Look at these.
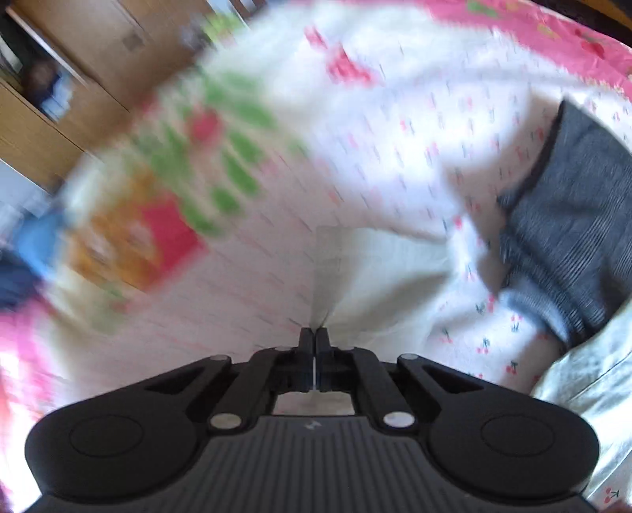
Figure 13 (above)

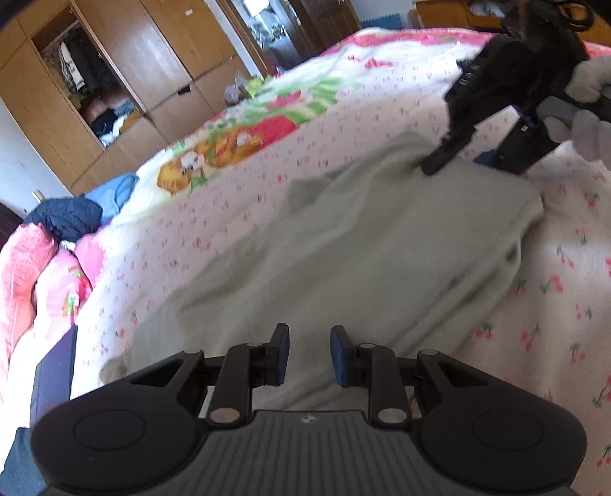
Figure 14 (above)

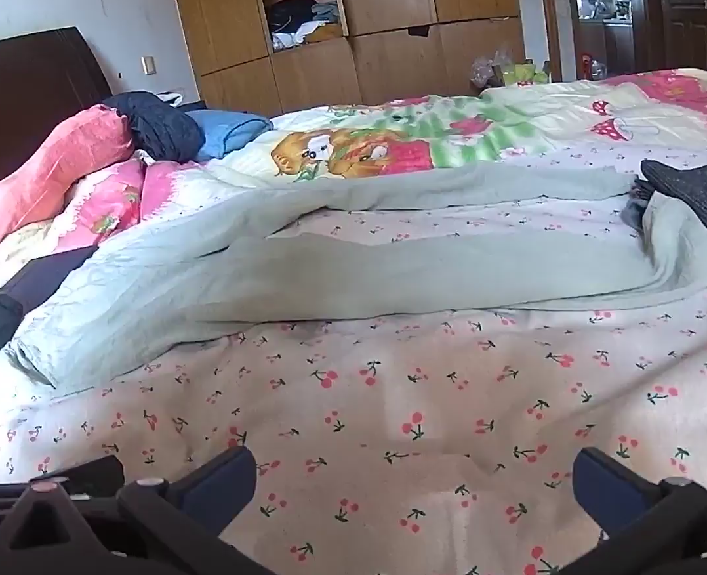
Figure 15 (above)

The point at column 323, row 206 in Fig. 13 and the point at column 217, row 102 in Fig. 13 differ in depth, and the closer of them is the point at column 323, row 206 in Fig. 13.
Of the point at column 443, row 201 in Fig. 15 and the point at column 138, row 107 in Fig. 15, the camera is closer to the point at column 443, row 201 in Fig. 15.
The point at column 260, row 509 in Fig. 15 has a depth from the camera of 0.233 m.
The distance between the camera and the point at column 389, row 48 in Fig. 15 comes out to 2.186 m.
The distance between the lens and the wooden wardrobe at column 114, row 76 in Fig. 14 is 1.257 m.
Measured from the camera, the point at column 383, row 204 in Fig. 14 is 0.210 m away.
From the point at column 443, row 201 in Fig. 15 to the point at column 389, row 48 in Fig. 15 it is 1.932 m.
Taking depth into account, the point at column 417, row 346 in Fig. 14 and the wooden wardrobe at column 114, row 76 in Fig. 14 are 2.185 m apart.
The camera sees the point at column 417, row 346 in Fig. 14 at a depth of 0.137 m.
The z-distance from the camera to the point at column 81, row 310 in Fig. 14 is 0.412 m.
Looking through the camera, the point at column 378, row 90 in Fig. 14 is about 0.475 m away.
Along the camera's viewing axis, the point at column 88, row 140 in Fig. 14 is 1.473 m out.
